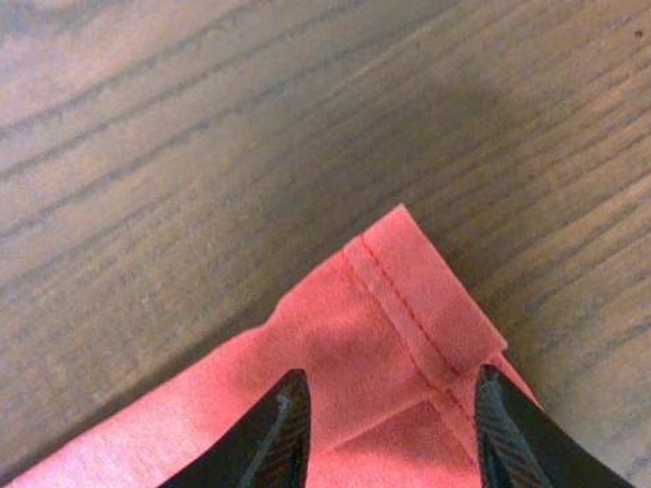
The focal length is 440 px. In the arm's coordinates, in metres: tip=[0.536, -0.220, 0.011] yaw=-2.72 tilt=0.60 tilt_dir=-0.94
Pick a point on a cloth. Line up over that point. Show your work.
Cloth: at (380, 324)
Spot straight below the gripper: (395, 394)
Error right in the picture ≈ -0.004 m
Error up in the picture ≈ 0.016 m
Picture right, in the arm's axes = (cos(yaw), sin(yaw)) = (cos(-2.72), sin(-2.72)) = (-0.912, -0.409)
Picture up, in the arm's axes = (-sin(yaw), cos(yaw)) = (0.409, -0.912)
Move = error right * picture right + error up * picture up = -0.004 * (-0.912, -0.409) + 0.016 * (0.409, -0.912) = (0.010, -0.013) m
Target = tip + move = (0.536, -0.220) + (0.010, -0.013) = (0.546, -0.233) m
Length of the move = sqrt(0.010^2 + (-0.013)^2) = 0.016 m
Lined up before the move (within 0.02 m)? 0.016 < 0.02, so yes
